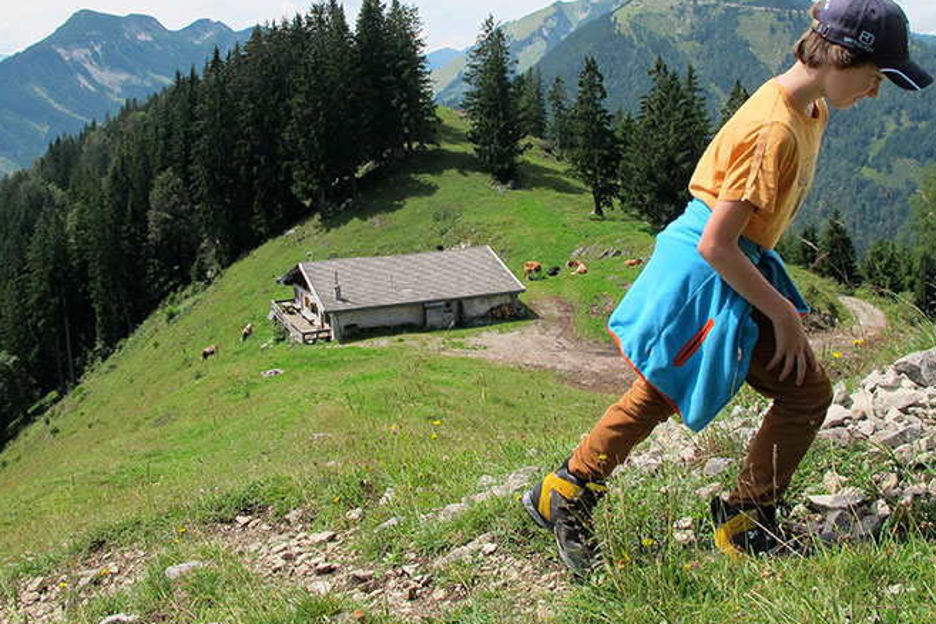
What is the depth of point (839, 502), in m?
3.758
